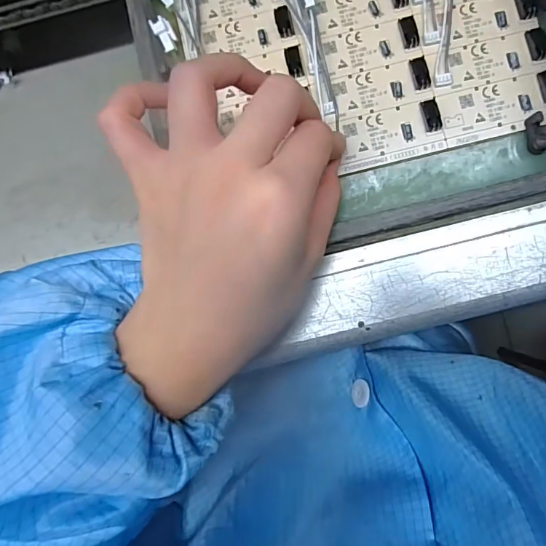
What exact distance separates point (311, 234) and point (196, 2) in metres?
0.159

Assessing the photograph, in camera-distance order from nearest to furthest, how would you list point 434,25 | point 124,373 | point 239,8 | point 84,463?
point 84,463, point 124,373, point 434,25, point 239,8

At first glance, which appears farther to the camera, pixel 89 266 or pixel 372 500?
pixel 372 500

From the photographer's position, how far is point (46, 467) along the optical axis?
17.4 centimetres

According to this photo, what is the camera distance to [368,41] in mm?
233

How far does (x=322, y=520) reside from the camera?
0.291 metres

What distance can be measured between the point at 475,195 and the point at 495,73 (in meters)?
0.071

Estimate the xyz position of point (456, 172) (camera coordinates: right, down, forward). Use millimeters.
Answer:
(100, -55, 228)

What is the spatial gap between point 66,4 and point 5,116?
13.5cm

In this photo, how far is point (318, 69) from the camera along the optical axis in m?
0.234

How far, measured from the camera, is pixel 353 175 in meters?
0.239

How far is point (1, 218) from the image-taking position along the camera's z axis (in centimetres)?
41.5

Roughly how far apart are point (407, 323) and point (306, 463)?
0.169 meters

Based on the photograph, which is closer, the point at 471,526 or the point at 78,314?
the point at 78,314

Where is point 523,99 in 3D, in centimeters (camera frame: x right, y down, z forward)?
(13.6, -9.4, 21.6)

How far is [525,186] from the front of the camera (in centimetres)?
21.2

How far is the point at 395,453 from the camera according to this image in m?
0.314

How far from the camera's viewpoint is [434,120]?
0.725 feet

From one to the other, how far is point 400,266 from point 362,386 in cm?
15.1

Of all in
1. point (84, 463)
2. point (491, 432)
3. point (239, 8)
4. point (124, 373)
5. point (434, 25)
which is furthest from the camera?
point (491, 432)

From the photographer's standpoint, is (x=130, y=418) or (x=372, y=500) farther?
(x=372, y=500)

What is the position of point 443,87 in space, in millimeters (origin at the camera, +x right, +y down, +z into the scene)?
(94, -102, 225)

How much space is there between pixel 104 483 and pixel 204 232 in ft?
0.305
